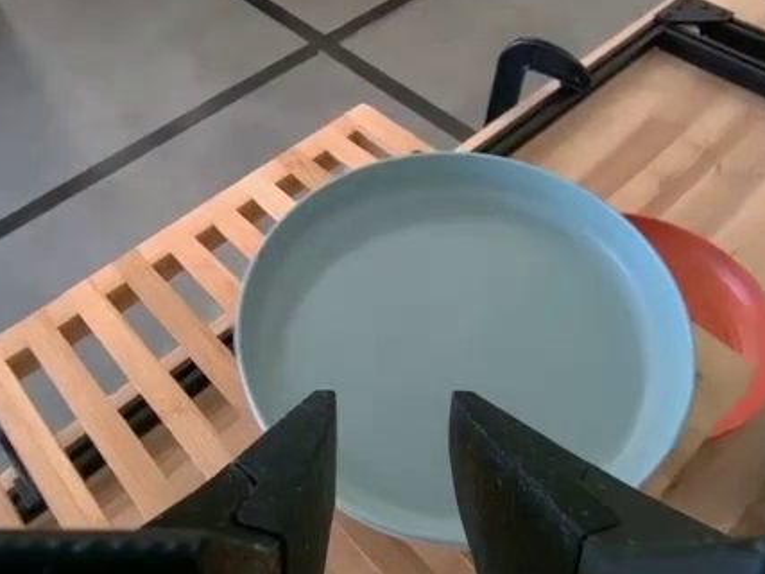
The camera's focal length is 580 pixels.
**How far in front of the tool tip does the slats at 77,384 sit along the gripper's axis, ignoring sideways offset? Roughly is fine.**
0.14 m.

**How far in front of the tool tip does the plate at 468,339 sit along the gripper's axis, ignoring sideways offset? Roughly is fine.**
0.14 m.

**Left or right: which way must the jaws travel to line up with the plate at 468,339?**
Right.

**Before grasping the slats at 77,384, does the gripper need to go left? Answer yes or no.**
Yes.

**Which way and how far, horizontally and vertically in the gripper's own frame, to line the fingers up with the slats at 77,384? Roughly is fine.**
Left 0.13 m / down 0.06 m.

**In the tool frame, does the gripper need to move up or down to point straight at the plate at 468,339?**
Down.

